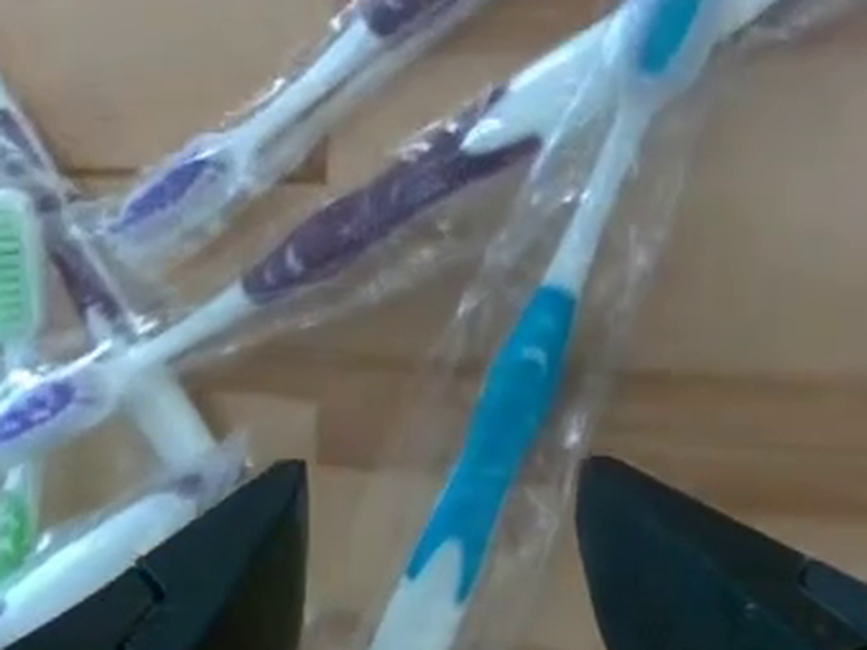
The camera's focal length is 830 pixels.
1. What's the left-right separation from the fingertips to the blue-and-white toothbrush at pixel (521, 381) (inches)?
0.5 inches right
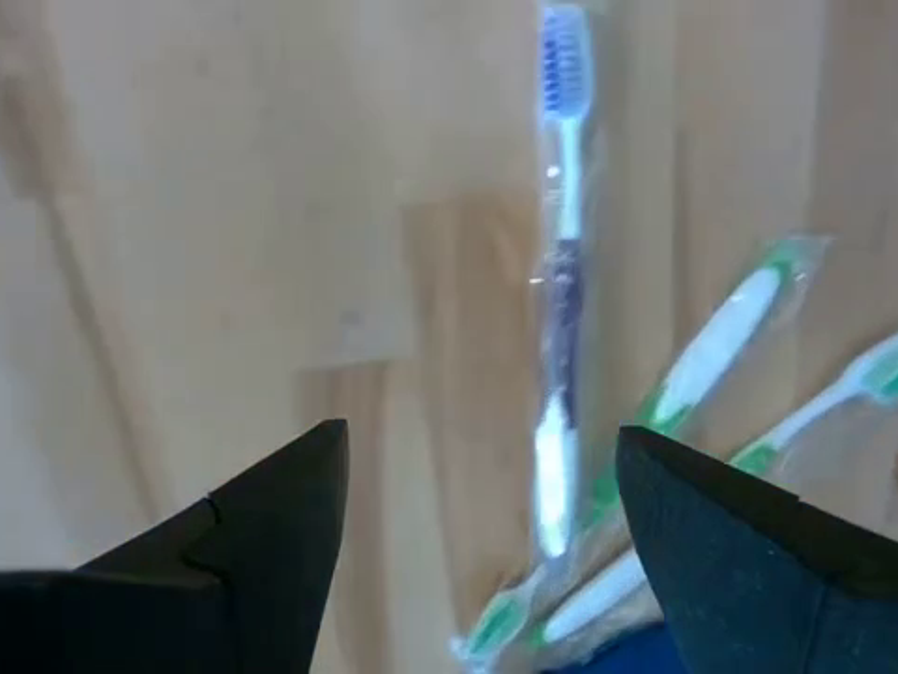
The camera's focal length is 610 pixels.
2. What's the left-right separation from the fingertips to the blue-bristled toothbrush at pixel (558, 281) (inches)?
1.2 inches right
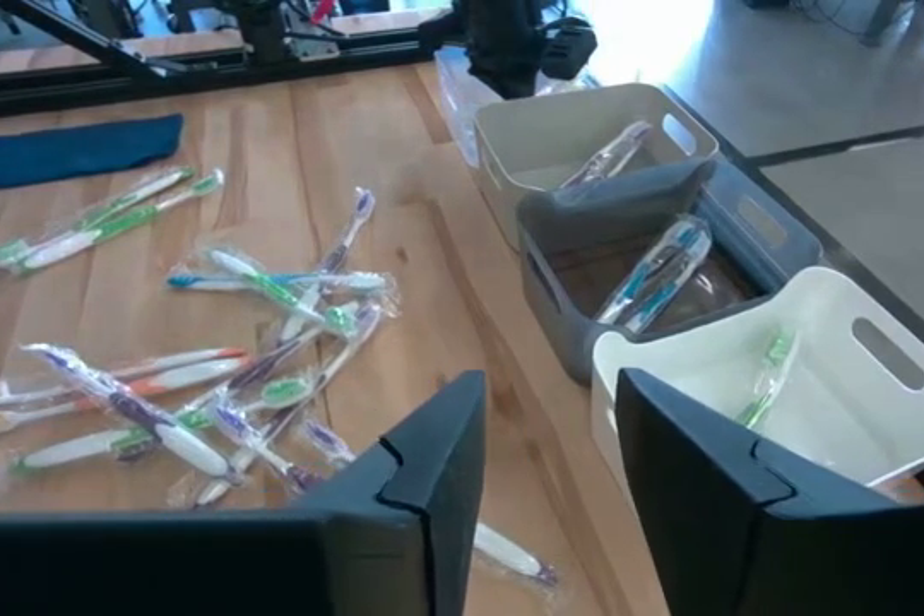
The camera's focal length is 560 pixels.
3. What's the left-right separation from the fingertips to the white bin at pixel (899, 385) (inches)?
9.4 inches right
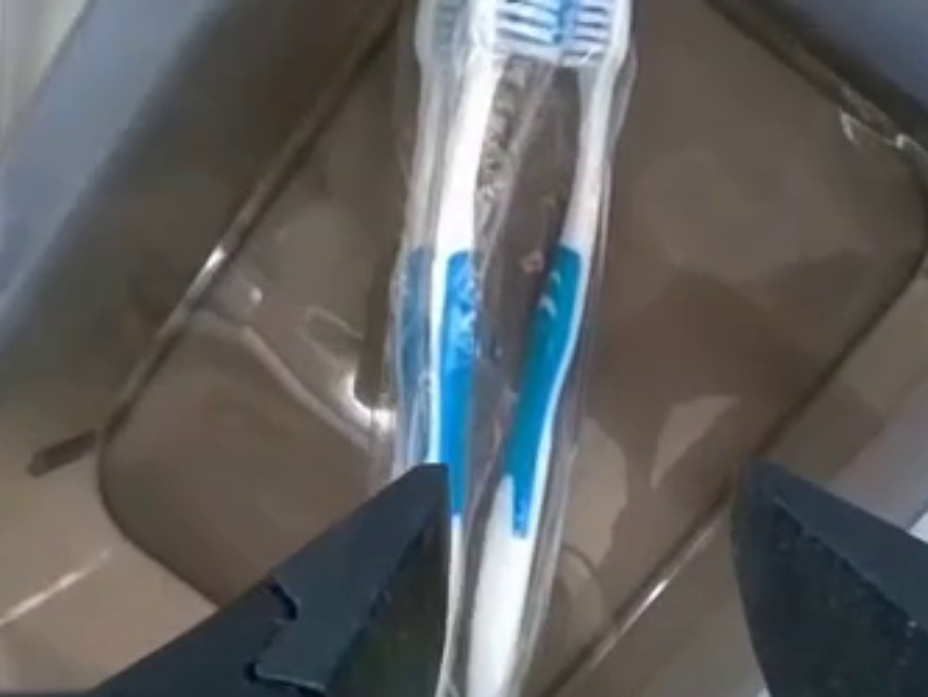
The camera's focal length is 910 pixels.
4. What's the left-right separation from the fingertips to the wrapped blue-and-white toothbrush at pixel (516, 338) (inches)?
0.5 inches left
